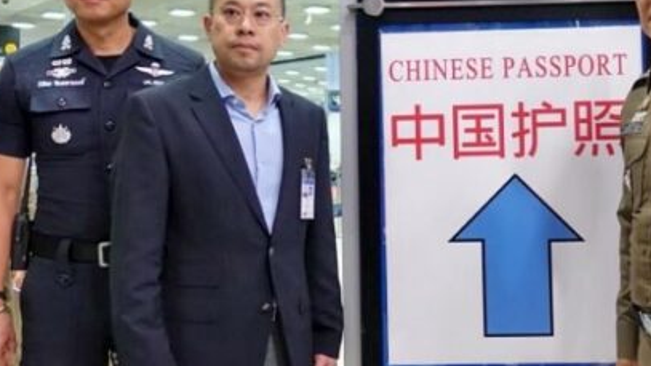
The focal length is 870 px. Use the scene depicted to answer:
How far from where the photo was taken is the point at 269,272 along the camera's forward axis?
1.91 metres

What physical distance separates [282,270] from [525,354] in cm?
59

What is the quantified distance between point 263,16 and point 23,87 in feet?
2.28

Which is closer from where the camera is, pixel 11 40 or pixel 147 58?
pixel 147 58

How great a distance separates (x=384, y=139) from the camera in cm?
202

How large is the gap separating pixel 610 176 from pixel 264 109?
80cm

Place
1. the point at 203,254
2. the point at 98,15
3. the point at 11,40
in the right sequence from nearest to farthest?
the point at 203,254 < the point at 98,15 < the point at 11,40

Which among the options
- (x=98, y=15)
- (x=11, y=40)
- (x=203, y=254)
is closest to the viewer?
(x=203, y=254)

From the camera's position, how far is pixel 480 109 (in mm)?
1972

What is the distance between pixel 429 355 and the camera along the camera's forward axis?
2.02 metres

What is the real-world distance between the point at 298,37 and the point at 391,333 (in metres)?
18.8

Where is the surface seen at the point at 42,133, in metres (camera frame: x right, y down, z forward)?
(-0.68, -0.13, 2.25)

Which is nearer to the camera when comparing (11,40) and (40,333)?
(40,333)

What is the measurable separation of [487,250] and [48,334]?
1.05 meters

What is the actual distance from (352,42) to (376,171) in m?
0.30

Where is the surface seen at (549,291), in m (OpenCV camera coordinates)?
(0.51, 0.25, 1.97)

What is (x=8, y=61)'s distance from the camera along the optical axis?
2.31m

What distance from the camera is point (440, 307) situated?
201 centimetres

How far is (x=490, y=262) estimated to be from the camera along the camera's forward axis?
1986 millimetres

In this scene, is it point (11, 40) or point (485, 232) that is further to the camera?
point (11, 40)

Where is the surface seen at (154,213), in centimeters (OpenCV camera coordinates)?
(-34, 6, 186)

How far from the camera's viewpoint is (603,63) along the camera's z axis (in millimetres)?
1921

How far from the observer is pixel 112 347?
7.31 feet
